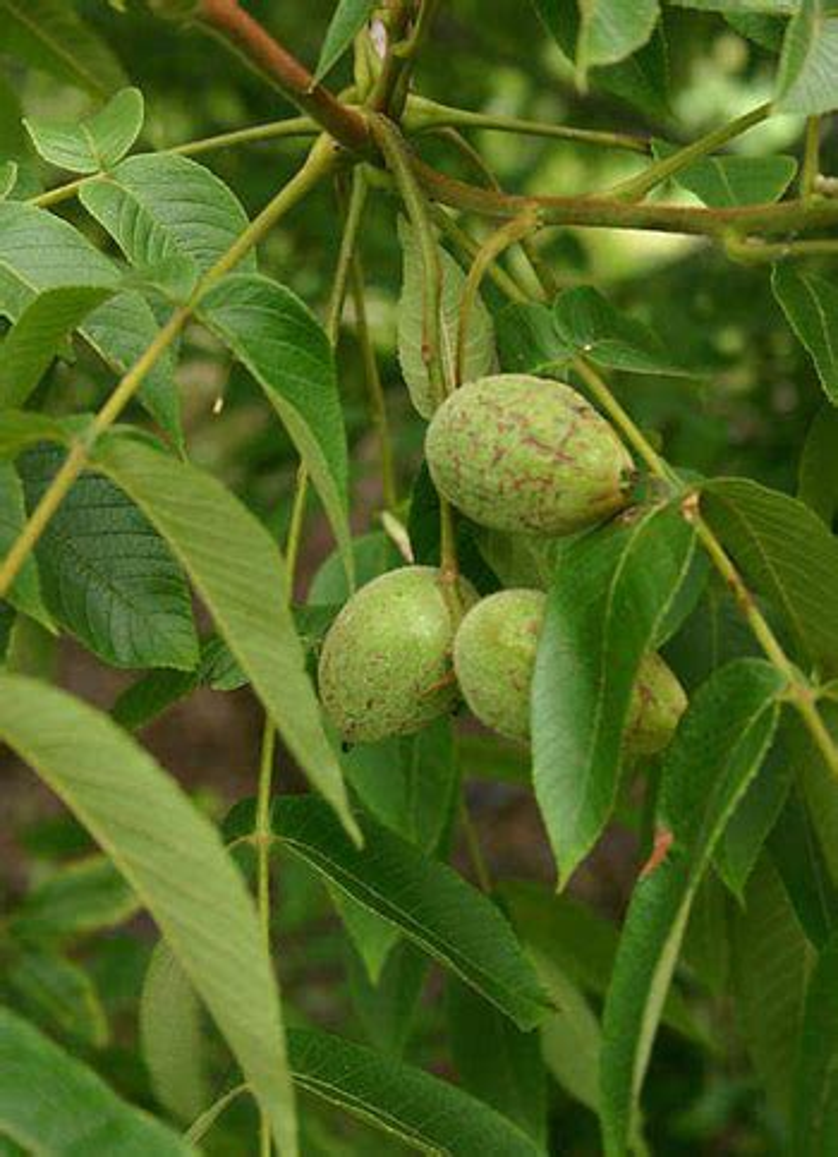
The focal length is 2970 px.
Question: In this picture, how far from the camera is the fruit stem near (424, 247)?
Answer: I'd estimate 0.749 m.

Question: The sunlit leaf near (599, 667) is how far from the cluster of walnut fruit near (496, 633)?
Answer: My estimate is 0.031 m.

Question: the depth at the green leaflet near (231, 592)?
Answer: Around 0.611 m.

Question: what is distance of the sunlit leaf near (599, 667) to the camera
Answer: I'd say 0.648 m.

Question: How far into the scene is the green walnut fruit near (513, 671), counting from the camera?
Answer: I'd estimate 0.662 m.

